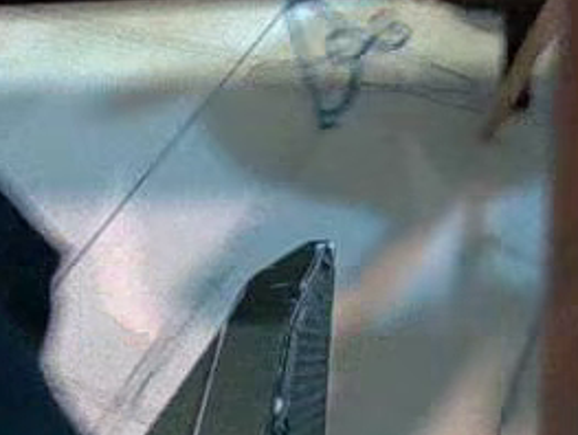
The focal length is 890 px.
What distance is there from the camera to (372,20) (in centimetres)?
136.1

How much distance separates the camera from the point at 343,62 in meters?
1.306

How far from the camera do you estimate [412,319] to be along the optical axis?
3.244 ft

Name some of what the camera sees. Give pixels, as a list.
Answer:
- thin wire hanger (343, 51)

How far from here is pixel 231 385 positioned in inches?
3.34

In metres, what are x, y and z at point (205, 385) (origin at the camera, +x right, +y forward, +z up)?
(-0.007, 0.086, -0.015)

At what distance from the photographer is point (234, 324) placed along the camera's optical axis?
0.305 ft

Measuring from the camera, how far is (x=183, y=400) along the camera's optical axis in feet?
0.284

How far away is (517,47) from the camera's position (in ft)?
3.646

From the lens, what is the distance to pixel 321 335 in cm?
10.9
